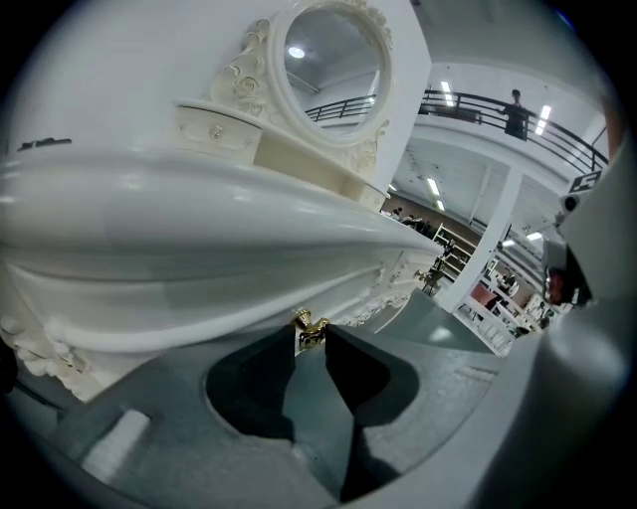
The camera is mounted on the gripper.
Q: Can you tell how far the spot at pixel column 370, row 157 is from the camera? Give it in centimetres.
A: 56.2 cm.
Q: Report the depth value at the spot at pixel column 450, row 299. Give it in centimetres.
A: 181.9 cm.
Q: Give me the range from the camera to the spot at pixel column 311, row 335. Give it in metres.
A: 0.104 m.
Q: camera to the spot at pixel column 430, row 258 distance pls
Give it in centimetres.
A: 39.4 cm.
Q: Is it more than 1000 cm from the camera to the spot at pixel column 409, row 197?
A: No.
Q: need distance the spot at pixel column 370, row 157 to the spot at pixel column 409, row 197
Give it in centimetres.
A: 591.7 cm.
